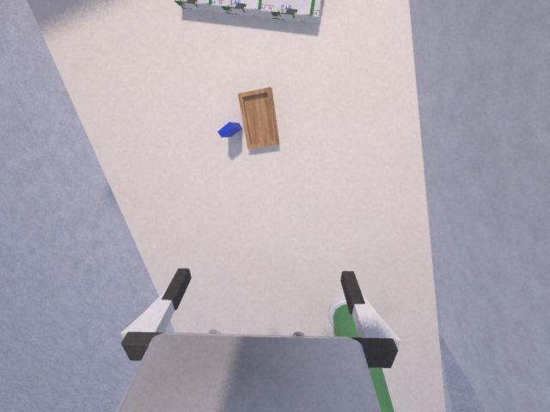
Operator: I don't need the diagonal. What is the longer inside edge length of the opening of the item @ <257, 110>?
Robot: about 8.1 centimetres
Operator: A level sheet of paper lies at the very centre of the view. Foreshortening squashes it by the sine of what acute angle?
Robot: about 70 deg
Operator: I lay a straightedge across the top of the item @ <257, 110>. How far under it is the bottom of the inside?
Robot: about 0.8 centimetres
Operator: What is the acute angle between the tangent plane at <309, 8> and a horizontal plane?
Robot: about 0 deg
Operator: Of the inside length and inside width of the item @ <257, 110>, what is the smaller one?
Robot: about 4.5 centimetres
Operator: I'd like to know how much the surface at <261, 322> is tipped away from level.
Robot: about 0 deg
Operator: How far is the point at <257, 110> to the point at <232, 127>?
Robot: about 6.3 centimetres
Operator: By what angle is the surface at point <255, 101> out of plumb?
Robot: about 90 deg
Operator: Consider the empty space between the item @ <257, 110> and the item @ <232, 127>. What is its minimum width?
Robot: about 0.6 centimetres
